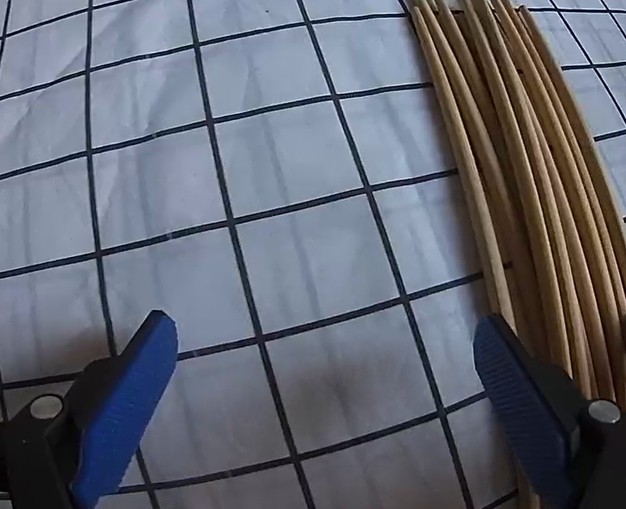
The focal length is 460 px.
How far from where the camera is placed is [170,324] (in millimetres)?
118

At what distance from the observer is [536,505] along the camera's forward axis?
124 mm

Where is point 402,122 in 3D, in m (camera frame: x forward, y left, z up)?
(0.162, -0.034, 0.049)

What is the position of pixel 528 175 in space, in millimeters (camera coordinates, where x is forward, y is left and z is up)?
(148, -77, 27)

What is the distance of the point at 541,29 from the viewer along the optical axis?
0.607ft

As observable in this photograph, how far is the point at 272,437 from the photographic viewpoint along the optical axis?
12.9 cm

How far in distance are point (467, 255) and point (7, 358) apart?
0.533ft

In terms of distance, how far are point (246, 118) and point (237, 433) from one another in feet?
0.349

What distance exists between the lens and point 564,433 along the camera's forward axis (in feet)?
0.232

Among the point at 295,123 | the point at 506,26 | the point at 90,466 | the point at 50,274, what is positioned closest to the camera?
the point at 90,466

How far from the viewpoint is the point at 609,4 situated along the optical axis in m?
0.200

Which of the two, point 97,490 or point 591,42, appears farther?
point 591,42

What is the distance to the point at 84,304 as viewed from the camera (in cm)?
13.5

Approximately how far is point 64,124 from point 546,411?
17.8 cm

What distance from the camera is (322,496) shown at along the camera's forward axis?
0.410ft

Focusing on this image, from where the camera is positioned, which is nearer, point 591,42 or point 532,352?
point 532,352

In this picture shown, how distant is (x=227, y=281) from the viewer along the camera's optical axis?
0.463ft

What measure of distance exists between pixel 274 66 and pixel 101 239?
0.091 meters

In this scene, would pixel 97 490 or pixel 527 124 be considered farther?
pixel 527 124

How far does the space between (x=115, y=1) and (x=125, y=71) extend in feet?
0.147

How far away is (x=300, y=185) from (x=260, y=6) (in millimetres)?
86

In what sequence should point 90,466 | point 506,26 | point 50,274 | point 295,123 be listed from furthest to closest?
point 506,26, point 295,123, point 50,274, point 90,466

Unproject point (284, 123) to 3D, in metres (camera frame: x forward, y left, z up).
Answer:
(0.157, 0.010, 0.046)
